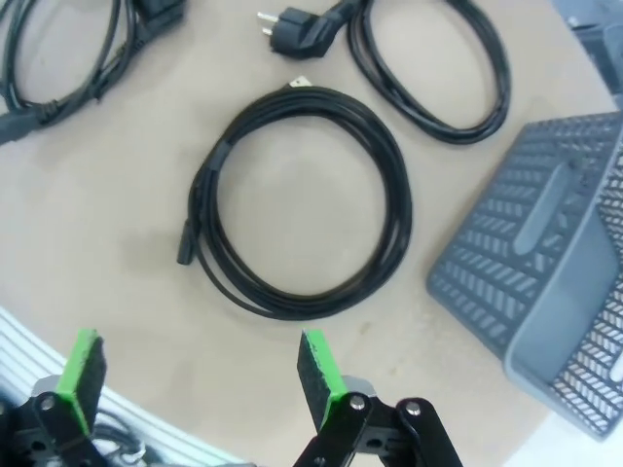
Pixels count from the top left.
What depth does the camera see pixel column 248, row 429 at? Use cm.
It's 29.7 cm away.
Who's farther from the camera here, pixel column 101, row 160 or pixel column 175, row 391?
Pixel column 175, row 391 is deeper.
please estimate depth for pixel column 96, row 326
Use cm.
Roughly 25.5 cm.
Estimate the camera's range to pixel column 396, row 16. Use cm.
I'd estimate 23.6 cm.
